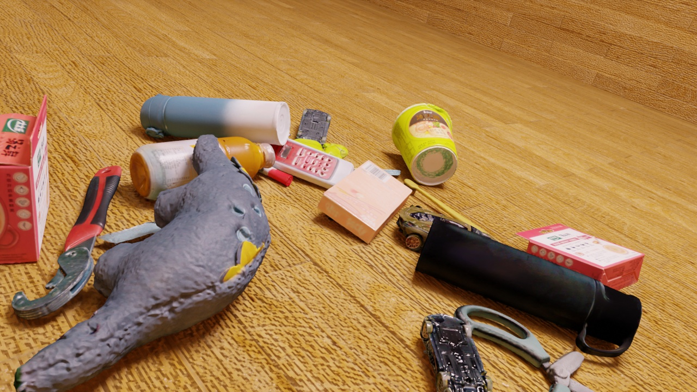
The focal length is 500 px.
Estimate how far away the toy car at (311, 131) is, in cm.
89.4
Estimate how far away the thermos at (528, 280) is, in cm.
57.2
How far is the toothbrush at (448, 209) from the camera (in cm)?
75.1
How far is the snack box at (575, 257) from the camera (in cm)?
67.2
